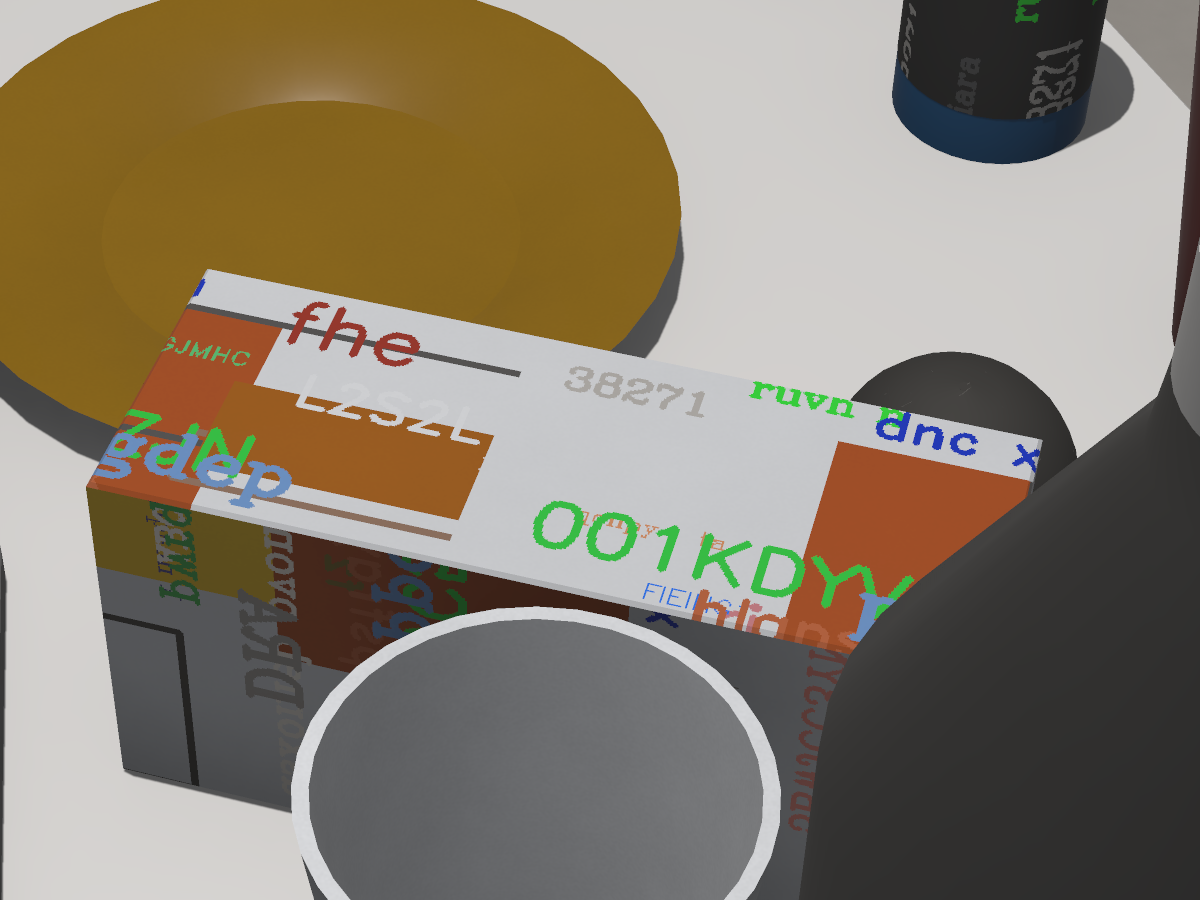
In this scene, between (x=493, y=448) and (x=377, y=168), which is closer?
(x=493, y=448)

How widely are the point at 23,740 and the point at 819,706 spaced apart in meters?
0.182

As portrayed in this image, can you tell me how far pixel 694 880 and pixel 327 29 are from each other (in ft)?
1.075

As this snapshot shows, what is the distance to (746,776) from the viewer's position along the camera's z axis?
509 mm

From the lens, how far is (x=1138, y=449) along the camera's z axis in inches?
11.43

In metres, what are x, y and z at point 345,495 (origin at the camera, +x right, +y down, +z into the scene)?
(-0.049, 0.009, 0.558)

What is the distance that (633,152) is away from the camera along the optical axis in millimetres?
750

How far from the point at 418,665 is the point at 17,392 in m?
0.214

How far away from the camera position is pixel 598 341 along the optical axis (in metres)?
0.698

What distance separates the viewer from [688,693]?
0.521 metres

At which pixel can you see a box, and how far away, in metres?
(490,493), 0.560 metres

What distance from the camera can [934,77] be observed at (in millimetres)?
763

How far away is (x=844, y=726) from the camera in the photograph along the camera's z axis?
1.066 feet

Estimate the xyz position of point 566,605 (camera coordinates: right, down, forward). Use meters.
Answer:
(-0.006, 0.029, 0.546)

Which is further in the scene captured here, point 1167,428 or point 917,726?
point 917,726

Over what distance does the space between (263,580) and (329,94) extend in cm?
24.6

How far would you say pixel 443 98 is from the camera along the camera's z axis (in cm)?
77.5

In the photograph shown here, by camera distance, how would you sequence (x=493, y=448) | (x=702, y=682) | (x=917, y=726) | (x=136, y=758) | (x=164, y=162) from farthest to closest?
1. (x=164, y=162)
2. (x=136, y=758)
3. (x=493, y=448)
4. (x=702, y=682)
5. (x=917, y=726)
